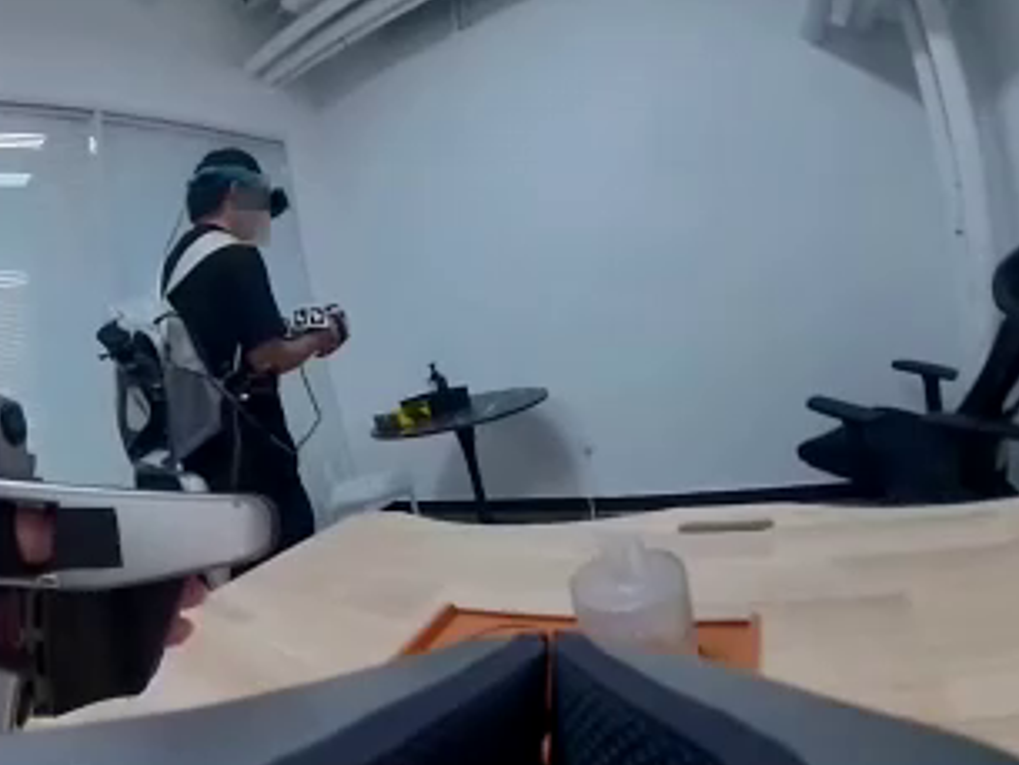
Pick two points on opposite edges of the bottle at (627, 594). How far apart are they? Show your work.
Actual size ≈ 6.3 cm
Opposite edges: (572, 594), (689, 594)
Size in the image = 689 - 572 = 117 px
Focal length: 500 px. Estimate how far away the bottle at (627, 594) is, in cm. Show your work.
Depth = focal length × actual size / size in the image = 500 × 6.3 / 117 = 26.9 cm
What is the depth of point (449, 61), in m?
2.234
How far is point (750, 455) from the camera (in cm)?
203.1
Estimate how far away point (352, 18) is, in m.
1.999
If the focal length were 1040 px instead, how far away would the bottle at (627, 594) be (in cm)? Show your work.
Depth = focal length × actual size / size in the image = 1040 × 6.3 / 117 = 56.0 cm
